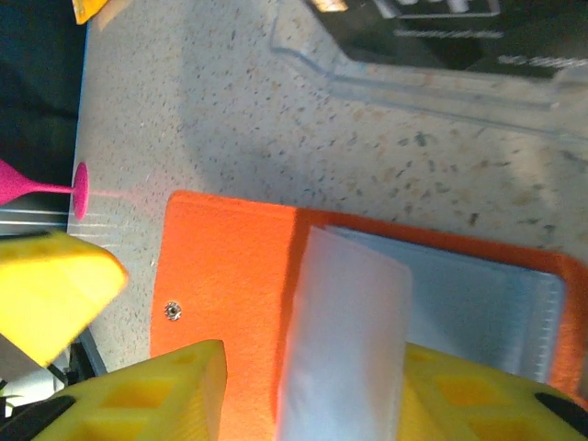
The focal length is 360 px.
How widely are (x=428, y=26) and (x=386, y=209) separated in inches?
2.11

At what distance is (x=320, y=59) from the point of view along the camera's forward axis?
0.475 ft

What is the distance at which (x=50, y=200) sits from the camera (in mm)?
553

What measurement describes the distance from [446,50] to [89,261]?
0.460 ft

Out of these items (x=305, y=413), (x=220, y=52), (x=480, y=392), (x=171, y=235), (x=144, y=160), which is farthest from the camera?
(x=144, y=160)

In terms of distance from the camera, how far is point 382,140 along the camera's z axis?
12.1 centimetres

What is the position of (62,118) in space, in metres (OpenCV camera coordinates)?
(-0.345, -0.157, 0.526)

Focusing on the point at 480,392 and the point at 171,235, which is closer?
the point at 480,392

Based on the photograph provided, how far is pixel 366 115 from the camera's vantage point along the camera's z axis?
12.6 cm

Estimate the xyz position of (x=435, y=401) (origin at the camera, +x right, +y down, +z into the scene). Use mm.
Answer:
(24, 30, 61)

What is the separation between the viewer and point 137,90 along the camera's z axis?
0.313m

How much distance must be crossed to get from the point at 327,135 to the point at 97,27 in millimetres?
439

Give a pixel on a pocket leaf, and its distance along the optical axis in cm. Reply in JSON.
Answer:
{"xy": [344, 332], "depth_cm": 10.6}

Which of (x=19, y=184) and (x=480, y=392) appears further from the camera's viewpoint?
(x=19, y=184)

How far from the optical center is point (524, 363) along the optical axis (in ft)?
0.271

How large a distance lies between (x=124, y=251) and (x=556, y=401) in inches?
12.87

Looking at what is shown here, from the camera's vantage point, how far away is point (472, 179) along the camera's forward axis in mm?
98

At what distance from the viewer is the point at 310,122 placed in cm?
14.8
